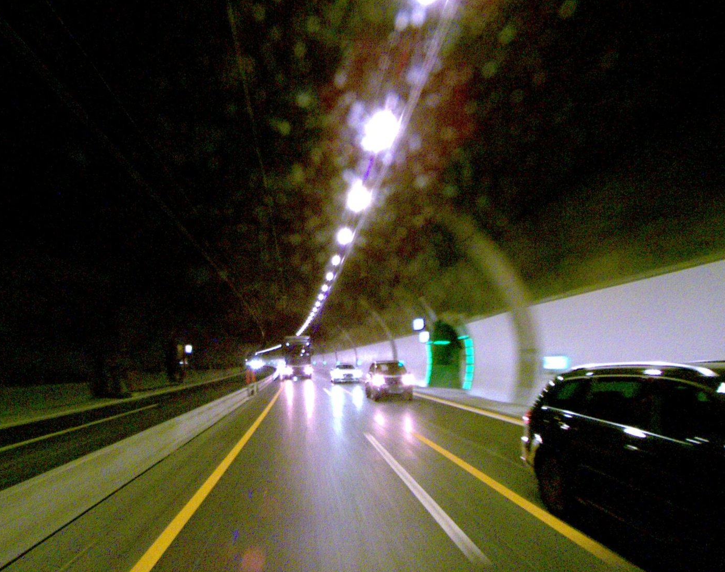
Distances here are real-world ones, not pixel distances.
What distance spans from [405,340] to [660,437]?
26.1 meters

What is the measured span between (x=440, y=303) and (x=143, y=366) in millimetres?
18219

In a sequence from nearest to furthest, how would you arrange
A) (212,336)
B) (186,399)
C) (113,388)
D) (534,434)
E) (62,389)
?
(534,434) → (62,389) → (186,399) → (113,388) → (212,336)

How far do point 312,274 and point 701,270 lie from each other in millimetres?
26649

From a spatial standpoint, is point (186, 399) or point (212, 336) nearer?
point (186, 399)

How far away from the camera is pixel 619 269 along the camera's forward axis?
1058 centimetres

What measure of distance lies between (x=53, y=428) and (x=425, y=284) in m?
15.5

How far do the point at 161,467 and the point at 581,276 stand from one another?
10.0 m

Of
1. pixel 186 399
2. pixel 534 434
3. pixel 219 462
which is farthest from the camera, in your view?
pixel 186 399

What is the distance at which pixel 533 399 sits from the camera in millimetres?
5390

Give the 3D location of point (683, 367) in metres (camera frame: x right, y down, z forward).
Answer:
(5.80, 1.55, 9.33)

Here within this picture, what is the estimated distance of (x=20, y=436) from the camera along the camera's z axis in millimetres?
10537

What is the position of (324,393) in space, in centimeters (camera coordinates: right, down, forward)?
(-209, 561, 2438)

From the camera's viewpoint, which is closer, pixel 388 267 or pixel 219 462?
pixel 219 462

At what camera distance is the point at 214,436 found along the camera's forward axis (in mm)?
10238

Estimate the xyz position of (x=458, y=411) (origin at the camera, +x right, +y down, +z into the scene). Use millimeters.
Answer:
(2999, 4001, 15138)

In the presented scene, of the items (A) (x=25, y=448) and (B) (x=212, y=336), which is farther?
(B) (x=212, y=336)

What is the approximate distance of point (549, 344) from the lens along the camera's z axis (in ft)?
45.9

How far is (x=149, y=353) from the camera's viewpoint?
93.6 feet

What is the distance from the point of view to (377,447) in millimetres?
8876

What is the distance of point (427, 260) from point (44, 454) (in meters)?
14.8

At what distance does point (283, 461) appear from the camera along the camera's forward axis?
7.54m

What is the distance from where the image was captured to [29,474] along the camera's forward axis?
666 centimetres
